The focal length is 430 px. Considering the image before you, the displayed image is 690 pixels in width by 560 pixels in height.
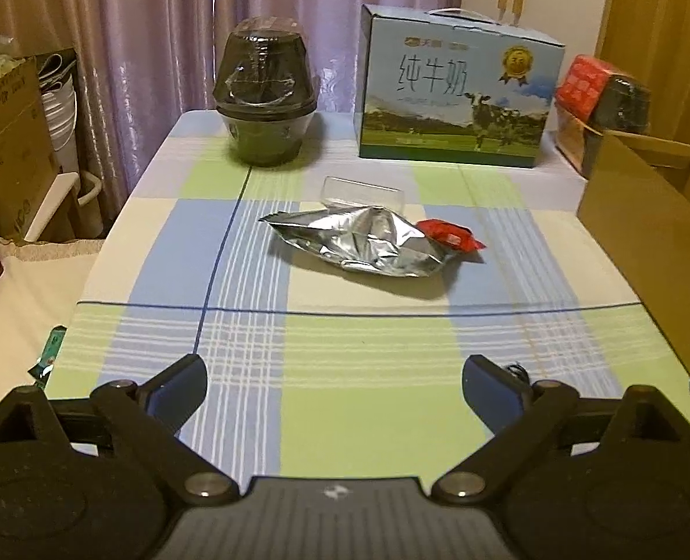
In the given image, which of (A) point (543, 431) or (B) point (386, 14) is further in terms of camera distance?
(B) point (386, 14)

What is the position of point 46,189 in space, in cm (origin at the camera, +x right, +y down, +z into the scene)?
(-88.2, -25.4, 104.4)

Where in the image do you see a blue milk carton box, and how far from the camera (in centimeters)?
(458,89), 51.5 centimeters

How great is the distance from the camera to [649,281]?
0.387 meters

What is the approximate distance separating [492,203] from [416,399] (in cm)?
31.1

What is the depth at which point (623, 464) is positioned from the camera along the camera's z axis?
2.31 inches

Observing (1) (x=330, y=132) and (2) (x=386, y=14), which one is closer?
(2) (x=386, y=14)

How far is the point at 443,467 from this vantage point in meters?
0.272

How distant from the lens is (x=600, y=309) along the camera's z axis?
0.396 meters

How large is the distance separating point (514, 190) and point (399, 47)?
0.799 ft

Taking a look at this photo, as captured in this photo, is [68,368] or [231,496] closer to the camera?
[231,496]

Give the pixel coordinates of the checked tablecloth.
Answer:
(344, 350)

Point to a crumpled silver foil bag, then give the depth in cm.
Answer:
(362, 243), 39.8 cm

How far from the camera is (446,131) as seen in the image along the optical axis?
558 mm

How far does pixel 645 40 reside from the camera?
0.606m

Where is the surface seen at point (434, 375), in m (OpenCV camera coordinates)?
(0.070, 0.076, 0.331)

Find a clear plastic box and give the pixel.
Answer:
(365, 193)

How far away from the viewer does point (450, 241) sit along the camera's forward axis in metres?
0.419

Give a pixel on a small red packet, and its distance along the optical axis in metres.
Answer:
(452, 237), 0.418 metres

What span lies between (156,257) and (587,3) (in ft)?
2.849

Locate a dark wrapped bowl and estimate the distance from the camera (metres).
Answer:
(266, 100), 0.464 metres

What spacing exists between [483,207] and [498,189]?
0.061 meters

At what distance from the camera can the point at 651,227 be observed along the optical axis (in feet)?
1.236
